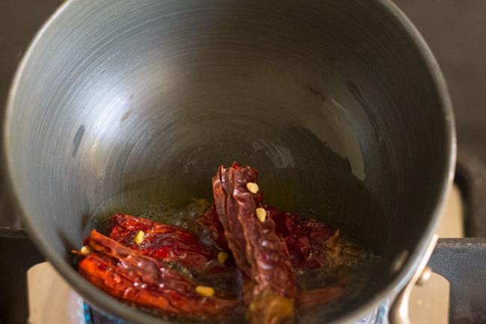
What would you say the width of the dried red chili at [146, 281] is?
The dried red chili at [146, 281]: about 15 millimetres.

